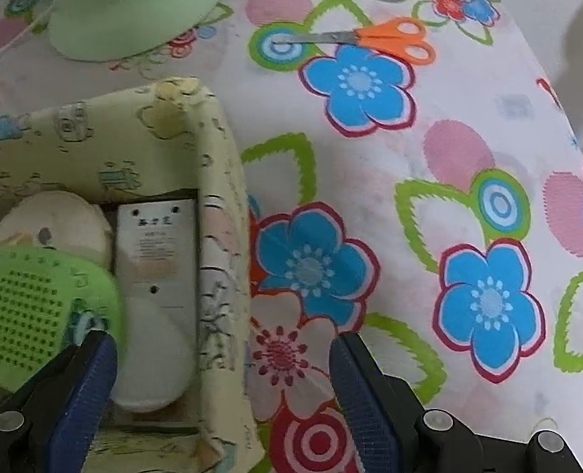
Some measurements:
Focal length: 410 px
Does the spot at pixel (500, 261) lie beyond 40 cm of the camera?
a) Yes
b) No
b
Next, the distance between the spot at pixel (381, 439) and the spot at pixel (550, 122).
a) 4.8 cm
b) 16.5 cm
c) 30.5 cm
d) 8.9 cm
c
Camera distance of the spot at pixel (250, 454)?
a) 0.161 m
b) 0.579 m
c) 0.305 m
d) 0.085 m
a
